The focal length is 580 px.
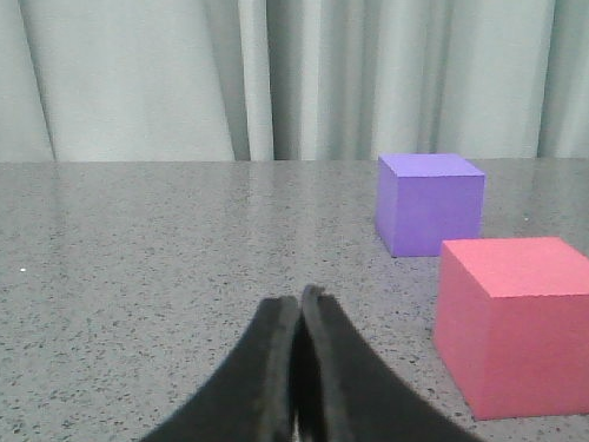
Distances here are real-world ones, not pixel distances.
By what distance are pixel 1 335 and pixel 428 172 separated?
276 mm

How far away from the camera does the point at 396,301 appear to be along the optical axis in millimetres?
348

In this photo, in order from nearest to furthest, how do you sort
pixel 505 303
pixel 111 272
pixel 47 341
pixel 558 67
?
pixel 505 303 → pixel 47 341 → pixel 111 272 → pixel 558 67

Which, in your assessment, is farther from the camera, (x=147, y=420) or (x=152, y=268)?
(x=152, y=268)

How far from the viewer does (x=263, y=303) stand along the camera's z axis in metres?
0.116

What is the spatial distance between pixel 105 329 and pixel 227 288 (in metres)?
0.078

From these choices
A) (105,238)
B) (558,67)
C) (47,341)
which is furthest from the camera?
(558,67)

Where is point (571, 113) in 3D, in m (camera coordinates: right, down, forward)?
(0.318, -0.123, 0.662)

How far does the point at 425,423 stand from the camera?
72 millimetres

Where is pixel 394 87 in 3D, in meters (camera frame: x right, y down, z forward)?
(0.111, -0.149, 0.642)

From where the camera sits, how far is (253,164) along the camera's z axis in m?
0.638

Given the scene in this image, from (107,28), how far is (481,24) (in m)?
0.400

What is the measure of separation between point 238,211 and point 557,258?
287mm

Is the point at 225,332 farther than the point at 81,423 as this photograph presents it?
Yes

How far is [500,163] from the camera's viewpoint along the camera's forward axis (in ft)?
2.131

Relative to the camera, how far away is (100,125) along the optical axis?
0.634 m

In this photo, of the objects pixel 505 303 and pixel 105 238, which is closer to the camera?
pixel 505 303

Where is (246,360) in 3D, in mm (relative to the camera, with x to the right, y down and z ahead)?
(-7, 22, 91)

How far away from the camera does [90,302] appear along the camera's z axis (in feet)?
1.127

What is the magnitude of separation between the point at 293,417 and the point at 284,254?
313mm

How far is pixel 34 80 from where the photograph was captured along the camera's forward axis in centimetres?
61.1

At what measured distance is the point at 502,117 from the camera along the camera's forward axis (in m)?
0.659

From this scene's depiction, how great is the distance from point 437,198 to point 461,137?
31.3 centimetres
